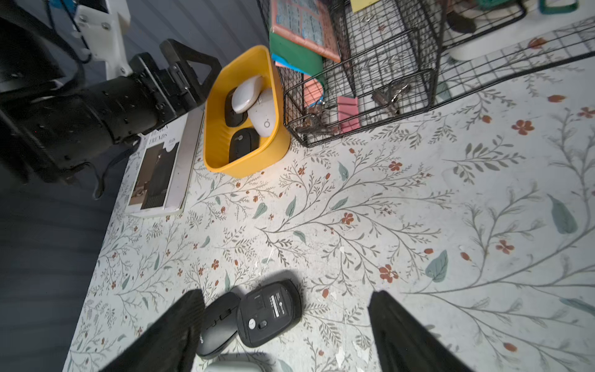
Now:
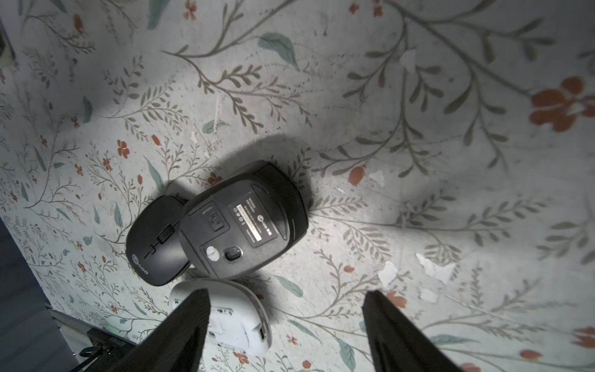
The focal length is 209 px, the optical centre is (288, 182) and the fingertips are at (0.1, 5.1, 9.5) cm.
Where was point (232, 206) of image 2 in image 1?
[269, 296]
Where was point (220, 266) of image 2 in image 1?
[254, 332]
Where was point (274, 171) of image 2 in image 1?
[291, 283]
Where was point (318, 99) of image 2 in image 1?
[312, 257]
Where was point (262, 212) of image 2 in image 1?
[282, 300]
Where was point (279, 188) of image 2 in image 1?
[291, 291]
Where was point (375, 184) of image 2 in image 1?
[333, 298]
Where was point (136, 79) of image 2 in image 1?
[238, 234]
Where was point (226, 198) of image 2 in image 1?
[267, 291]
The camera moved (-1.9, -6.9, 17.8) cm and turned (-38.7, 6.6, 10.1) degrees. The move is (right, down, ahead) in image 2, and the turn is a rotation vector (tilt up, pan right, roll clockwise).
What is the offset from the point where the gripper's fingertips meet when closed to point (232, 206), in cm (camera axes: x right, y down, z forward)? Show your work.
Match in image 1: (269, 296)
Lens distortion: small, but non-square pixels can throw off triangulation
Depth by eye ≈ 12.3 cm
Right of the camera = (x - centre x) * depth / focal length = (232 - 288) * 12.3 / 209 = -3.3 cm
Down from the camera = (y - centre y) * depth / focal length = (206 - 182) * 12.3 / 209 = 1.4 cm
From the fingertips = (right, down, depth) - fingertips = (-3.3, 1.4, 12.3) - (0.1, 5.1, 9.5) = (-3.4, -3.7, 2.8) cm
Would the fingertips close on that exact spot? no
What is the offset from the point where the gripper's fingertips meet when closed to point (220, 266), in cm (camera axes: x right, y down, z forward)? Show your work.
Match in image 1: (254, 332)
Lens distortion: small, but non-square pixels can throw off triangulation
Depth by eye ≈ 14.0 cm
Right of the camera ≈ -4.6 cm
Down from the camera ≈ 5.3 cm
From the fingertips = (right, down, depth) - fingertips = (-4.6, 5.3, 14.0) - (0.1, 5.1, 9.5) = (-4.7, 0.2, 4.5) cm
Would the fingertips close on that exact spot? no
